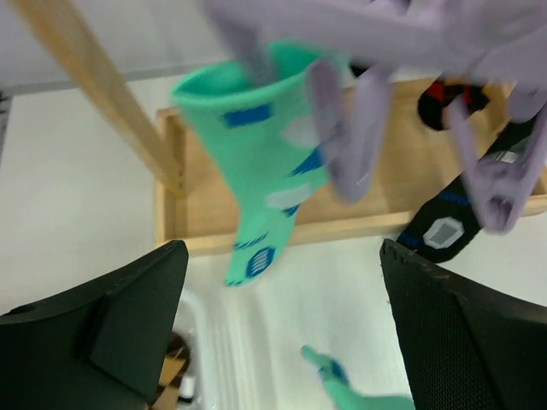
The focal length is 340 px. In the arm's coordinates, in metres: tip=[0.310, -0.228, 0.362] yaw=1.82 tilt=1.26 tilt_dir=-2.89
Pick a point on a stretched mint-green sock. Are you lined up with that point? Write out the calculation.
Stretched mint-green sock: at (279, 164)
Spot straight below the gripper: (284, 313)
Offset right in the picture ≈ -0.002 m
Offset up in the picture ≈ 0.075 m
Picture right, in the arm's axes = (cos(yaw), sin(yaw)) = (cos(1.82), sin(1.82)) = (-0.247, 0.969)
Picture up, in the arm's axes = (-sin(yaw), cos(yaw)) = (-0.969, -0.247)
Move = offset right · picture right + offset up · picture up = -0.002 · (-0.247, 0.969) + 0.075 · (-0.969, -0.247) = (-0.072, -0.020) m
Goal = tip + move = (0.310, -0.228) + (-0.072, -0.020) = (0.238, -0.248) m
Distance to move = √((-0.072)² + (-0.020)²) = 0.075 m
Lined up (within 0.02 m)? 0.075 ≥ 0.02, so no
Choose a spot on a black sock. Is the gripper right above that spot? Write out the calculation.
Black sock: at (445, 225)
Spot straight below the gripper: (284, 313)
Offset right in the picture ≈ 0.215 m
Offset up in the picture ≈ 0.105 m
Picture right, in the arm's axes = (cos(yaw), sin(yaw)) = (cos(1.82), sin(1.82)) = (-0.247, 0.969)
Picture up, in the arm's axes = (-sin(yaw), cos(yaw)) = (-0.969, -0.247)
Move = offset right · picture right + offset up · picture up = 0.215 · (-0.247, 0.969) + 0.105 · (-0.969, -0.247) = (-0.155, 0.182) m
Goal = tip + move = (0.310, -0.228) + (-0.155, 0.182) = (0.155, -0.046) m
Distance to move = √((-0.155)² + 0.182²) = 0.239 m
Lined up (within 0.02 m)? 0.239 ≥ 0.02, so no
